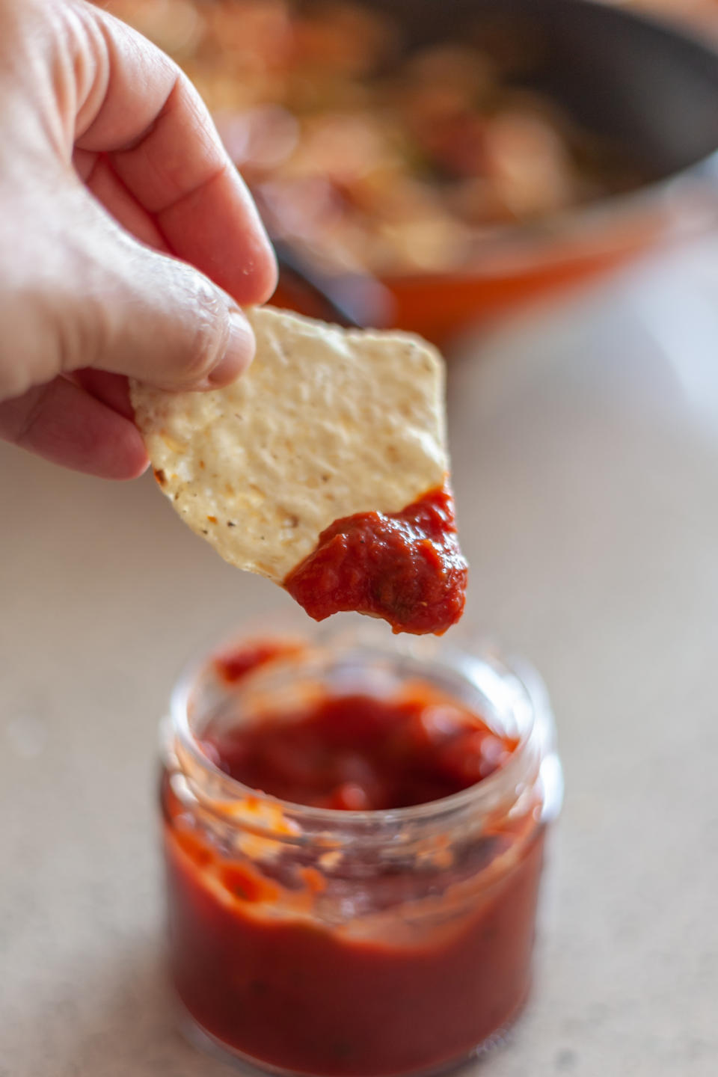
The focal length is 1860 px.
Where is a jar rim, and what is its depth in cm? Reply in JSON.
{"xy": [413, 813], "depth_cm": 30.2}
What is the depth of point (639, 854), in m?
0.367
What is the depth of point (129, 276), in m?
0.252
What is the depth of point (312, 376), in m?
0.312
